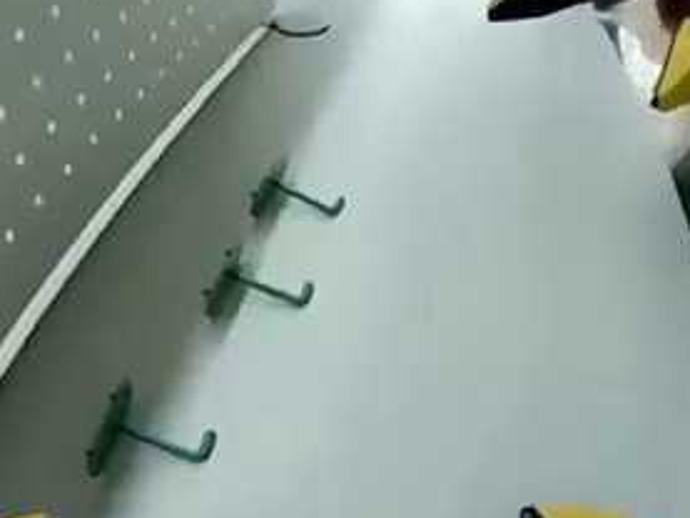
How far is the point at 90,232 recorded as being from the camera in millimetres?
269

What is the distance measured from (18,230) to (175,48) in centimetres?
17.1

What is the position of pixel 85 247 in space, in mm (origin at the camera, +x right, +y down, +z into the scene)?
(-142, -7, 266)

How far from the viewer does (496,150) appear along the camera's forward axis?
0.34 meters

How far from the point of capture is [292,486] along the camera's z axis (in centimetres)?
18.7

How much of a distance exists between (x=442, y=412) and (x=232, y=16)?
347mm

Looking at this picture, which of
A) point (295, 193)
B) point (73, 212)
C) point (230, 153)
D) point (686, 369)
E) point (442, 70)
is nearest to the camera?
point (686, 369)

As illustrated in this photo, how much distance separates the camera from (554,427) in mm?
207

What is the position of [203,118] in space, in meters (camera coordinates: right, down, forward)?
(-0.100, -0.102, 0.359)

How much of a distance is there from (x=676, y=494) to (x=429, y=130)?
0.880 feet

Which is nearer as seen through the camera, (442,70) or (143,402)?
(143,402)

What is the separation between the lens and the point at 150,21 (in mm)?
282

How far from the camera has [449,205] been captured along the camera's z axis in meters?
0.30

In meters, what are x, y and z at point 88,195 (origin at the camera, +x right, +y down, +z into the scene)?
(-0.139, -0.036, 0.262)

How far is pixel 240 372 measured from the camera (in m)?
0.22

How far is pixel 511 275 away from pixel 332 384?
112mm

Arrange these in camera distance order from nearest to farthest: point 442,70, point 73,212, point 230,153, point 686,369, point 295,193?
1. point 686,369
2. point 73,212
3. point 295,193
4. point 230,153
5. point 442,70

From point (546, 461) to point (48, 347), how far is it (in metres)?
0.23

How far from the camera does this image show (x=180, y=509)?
178mm

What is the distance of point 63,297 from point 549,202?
282mm

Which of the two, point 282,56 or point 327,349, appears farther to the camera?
point 282,56

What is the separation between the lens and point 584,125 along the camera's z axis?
14.56 inches

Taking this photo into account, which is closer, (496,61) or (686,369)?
(686,369)
